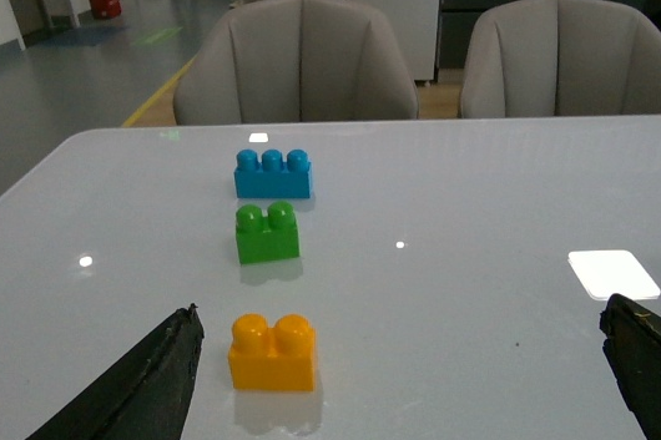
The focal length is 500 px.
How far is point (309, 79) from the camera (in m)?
1.053
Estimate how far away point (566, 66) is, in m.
1.045
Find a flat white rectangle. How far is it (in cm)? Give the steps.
Location: (614, 274)
Opposite edges: (577, 276), (649, 274)
Apparent span = sqrt((649 - 577)**2 + (276 - 274)**2) = 72 px
Physical span ~ 7.2 cm
Depth = focal length * physical span / apparent span = 500 * 7.2 / 72 = 50.0 cm
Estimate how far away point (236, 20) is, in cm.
101.6
